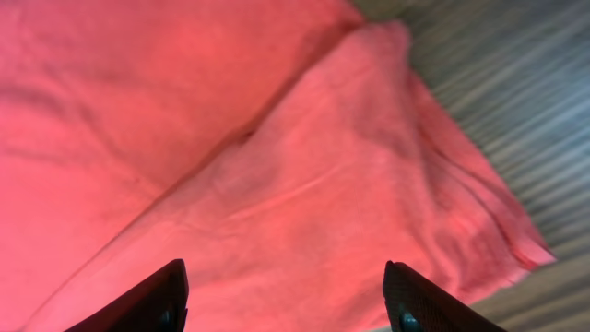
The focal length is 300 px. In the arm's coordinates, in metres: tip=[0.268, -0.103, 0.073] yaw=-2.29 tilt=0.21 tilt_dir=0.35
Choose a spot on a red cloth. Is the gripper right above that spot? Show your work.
Red cloth: pixel (357, 185)
Spot straight below the gripper: (320, 180)
Gap right in the picture ≈ 0.021 m
Gap up in the picture ≈ -0.003 m
Picture right, in the arm's axes = (cos(yaw), sin(yaw)) = (cos(-2.29), sin(-2.29)) = (-0.659, -0.752)
Picture up, in the arm's axes = (-sin(yaw), cos(yaw)) = (0.752, -0.659)
Move = gap right * picture right + gap up * picture up = 0.021 * (-0.659, -0.752) + (-0.003) * (0.752, -0.659) = (-0.016, -0.014) m
New position = tip + move = (0.268, -0.103) + (-0.016, -0.014) = (0.252, -0.117) m
Length of the move = sqrt((-0.016)^2 + (-0.014)^2) = 0.021 m
Lined up (within 0.02 m)? 0.021 >= 0.02, so no
